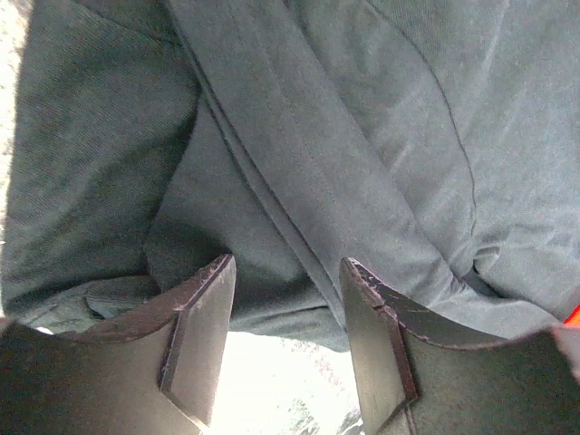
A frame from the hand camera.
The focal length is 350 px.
Q1. Which one is closer to the lens, the surface at <345, 37> or the surface at <506, 318>, in this image?
A) the surface at <345, 37> B) the surface at <506, 318>
A1. A

Q2. what depth is the surface at <284, 355> at
A) 0.22 metres B) 0.11 metres C) 0.06 metres
A2. A

Q3. For the surface at <101, 42> and the surface at <404, 116>, whose distance to the camera is larger?
A) the surface at <101, 42> B) the surface at <404, 116>
A3. B

